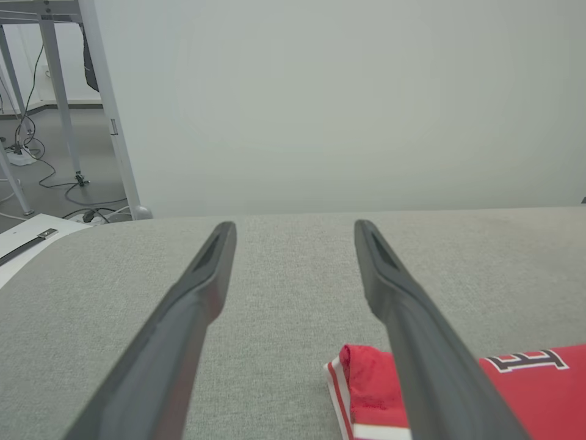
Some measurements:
Operator: Depth comparison between the spot at column 307, row 70 and the spot at column 74, row 101: which is farther? Answer in a sentence.
Robot: From the camera's viewpoint, the farther of the spot at column 307, row 70 and the spot at column 74, row 101 is the spot at column 74, row 101.
Operator: Which object lies further away from the lens, the spot at column 549, row 286 or the spot at column 462, row 98? Answer in a sentence.
Robot: Between the spot at column 549, row 286 and the spot at column 462, row 98, the greater distance from the camera belongs to the spot at column 462, row 98.
Operator: Looking at this photo, is the spot at column 570, row 153 farther from the camera than the spot at column 253, row 344? Write 1 for yes and 0 for no.
Robot: 1
Operator: How far from the camera would you say the spot at column 180, row 195 is? Answer in a sentence.
Robot: Along the camera's viewing axis, the spot at column 180, row 195 is 660 mm out.
Operator: Could you work out the distance between the spot at column 307, row 70 and the spot at column 253, row 344? Answer in a sentence.
Robot: From the spot at column 307, row 70 to the spot at column 253, row 344 it is 472 mm.
